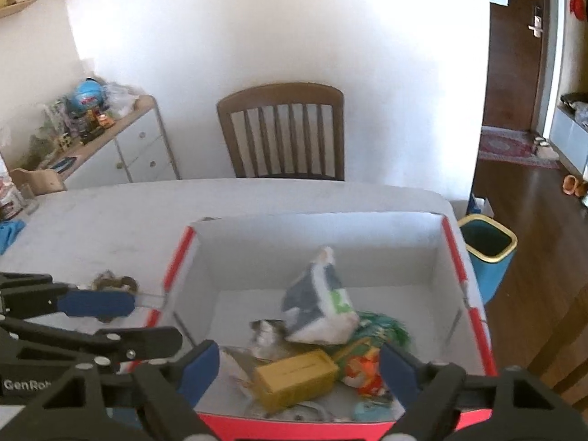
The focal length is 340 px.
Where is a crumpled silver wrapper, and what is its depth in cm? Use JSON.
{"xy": [268, 333], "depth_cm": 32.2}
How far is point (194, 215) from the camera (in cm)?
56.8
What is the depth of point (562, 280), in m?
1.266
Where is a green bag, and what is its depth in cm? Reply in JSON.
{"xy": [381, 326], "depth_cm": 31.6}
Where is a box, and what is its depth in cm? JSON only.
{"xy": [439, 267], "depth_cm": 34.4}
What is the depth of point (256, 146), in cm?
122.2
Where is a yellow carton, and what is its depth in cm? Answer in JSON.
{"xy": [295, 378], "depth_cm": 27.5}
